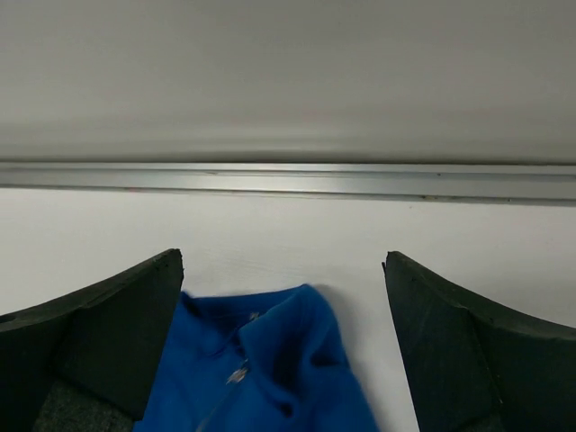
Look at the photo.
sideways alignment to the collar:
0.9 inches to the left
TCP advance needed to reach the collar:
0.7 inches
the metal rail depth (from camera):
17.8 inches
